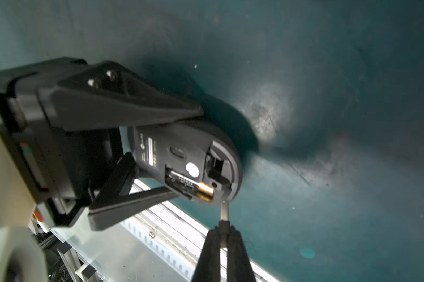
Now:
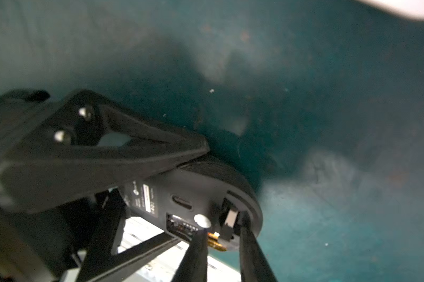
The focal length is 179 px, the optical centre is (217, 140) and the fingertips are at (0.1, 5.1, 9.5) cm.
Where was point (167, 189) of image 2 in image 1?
[166, 140]
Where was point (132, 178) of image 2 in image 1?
[139, 122]
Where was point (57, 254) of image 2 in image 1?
[79, 180]
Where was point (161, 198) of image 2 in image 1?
[161, 149]
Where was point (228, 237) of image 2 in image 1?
[212, 185]
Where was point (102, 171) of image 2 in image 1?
[118, 110]
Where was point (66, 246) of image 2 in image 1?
[86, 177]
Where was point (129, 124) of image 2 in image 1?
[142, 88]
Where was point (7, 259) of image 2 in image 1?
[47, 171]
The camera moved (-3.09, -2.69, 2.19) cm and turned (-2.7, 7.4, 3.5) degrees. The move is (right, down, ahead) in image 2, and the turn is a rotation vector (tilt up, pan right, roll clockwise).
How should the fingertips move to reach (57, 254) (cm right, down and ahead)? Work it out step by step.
In image 1: (79, 180)
Lens distortion: small
Corrected for the turn = (79, 180) rotated by (2.7, -7.4, -3.5) degrees = (43, 185)
Parallax in y = 185 − 254 = -69 px
Pixels from centre = 185 − 140 = 45 px
Depth = (focal length × move down − pixels from centre × move ahead) ÷ parallax = (179 × (-2.69) − 45 × 2.19) ÷ (-69) = (-481.51 − 98.55) ÷ (-69) = -580.06 ÷ (-69) = 8.4 cm
Right of the camera ≈ -7.6 cm
Down from the camera ≈ 5.0 cm
Offset = (right, down, depth) − fingertips = (-7.6, 5.0, 8.4) − (0.1, 5.1, 9.5) = (-7.7, -0.1, -1.1) cm
Between the fingers? no
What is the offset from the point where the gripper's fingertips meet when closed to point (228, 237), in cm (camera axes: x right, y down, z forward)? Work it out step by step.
In image 1: (212, 185)
Lens distortion: small
Corrected for the turn = (212, 185) rotated by (2.7, -7.4, -3.5) degrees = (191, 177)
Parallax in y = 177 − 237 = -60 px
Pixels from centre = 177 − 140 = 37 px
Depth = (focal length × move down − pixels from centre × move ahead) ÷ parallax = (179 × (-2.69) − 37 × 2.19) ÷ (-60) = (-481.51 − 81.03) ÷ (-60) = -562.54 ÷ (-60) = 9.4 cm
Right of the camera ≈ 0.5 cm
Down from the camera ≈ 4.7 cm
Offset = (right, down, depth) − fingertips = (0.5, 4.7, 9.4) − (0.1, 5.1, 9.5) = (0.4, -0.4, -0.1) cm
Between the fingers? yes
